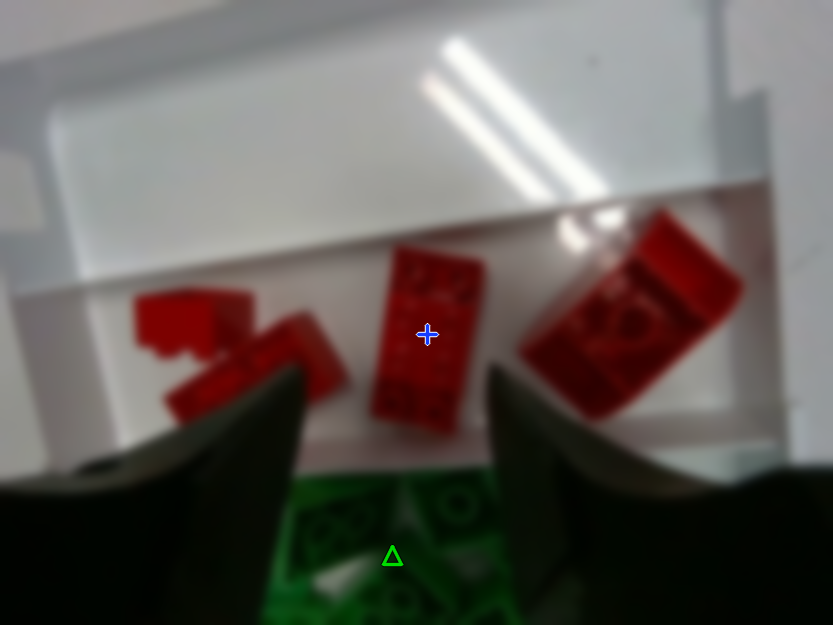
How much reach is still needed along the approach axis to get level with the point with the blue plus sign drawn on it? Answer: 1.1 inches along the approach axis.
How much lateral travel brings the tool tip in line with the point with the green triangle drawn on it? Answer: About 0.1 inches to the left.
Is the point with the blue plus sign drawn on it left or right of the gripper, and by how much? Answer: It comes to 0.4 inches to the right.
